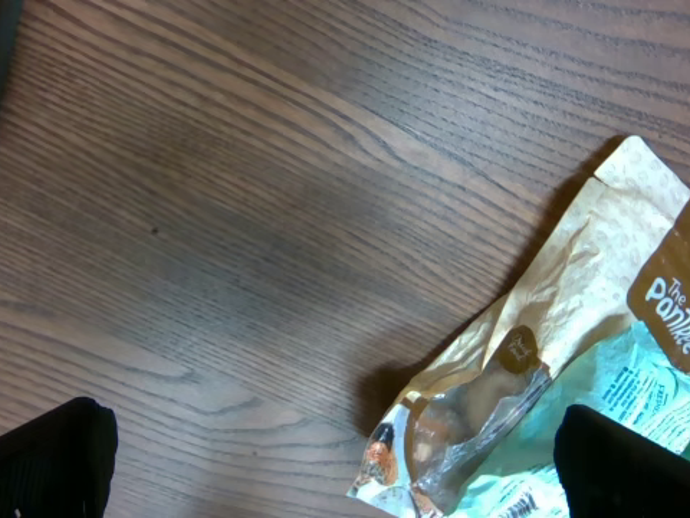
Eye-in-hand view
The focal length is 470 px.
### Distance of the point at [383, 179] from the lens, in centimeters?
22.8cm

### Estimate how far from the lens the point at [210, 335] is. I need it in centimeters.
24.7cm

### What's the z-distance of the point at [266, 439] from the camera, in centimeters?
26.6cm

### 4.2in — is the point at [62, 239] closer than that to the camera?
no

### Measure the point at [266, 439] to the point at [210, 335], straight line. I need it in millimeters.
71mm

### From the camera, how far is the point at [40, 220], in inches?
8.9in

